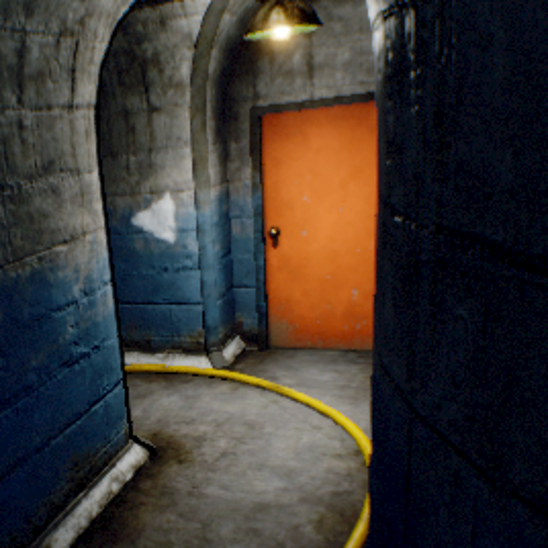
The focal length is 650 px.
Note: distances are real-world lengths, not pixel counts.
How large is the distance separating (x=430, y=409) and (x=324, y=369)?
478 cm

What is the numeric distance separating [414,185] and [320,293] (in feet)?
16.6

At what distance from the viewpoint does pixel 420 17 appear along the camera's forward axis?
1137mm

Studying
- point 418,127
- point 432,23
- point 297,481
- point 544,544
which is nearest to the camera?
point 544,544

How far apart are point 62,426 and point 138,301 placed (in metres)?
2.71

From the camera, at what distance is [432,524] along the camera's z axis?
47.2 inches

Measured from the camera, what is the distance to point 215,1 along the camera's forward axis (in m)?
4.98

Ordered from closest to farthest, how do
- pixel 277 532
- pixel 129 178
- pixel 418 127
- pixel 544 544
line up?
pixel 544 544 < pixel 418 127 < pixel 277 532 < pixel 129 178

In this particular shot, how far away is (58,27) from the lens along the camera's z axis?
322cm

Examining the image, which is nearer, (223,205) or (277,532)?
(277,532)

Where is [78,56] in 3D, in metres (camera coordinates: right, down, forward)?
(-1.04, -1.12, 3.49)

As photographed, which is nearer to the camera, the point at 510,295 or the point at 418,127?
the point at 510,295

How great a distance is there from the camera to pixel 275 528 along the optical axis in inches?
139

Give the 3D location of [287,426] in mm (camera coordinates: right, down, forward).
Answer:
(77, 1124, 4794)

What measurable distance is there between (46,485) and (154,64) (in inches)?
139

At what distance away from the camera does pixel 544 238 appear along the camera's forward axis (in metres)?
0.90

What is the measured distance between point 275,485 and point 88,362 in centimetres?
137

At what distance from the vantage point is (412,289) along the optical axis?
4.11 feet

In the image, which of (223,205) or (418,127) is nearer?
(418,127)

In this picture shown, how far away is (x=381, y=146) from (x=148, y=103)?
4371 mm

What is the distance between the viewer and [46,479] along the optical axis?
319 centimetres

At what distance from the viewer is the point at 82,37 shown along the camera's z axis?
11.4 ft

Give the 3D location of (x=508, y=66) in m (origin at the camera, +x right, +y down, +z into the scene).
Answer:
(0.27, -0.24, 0.93)
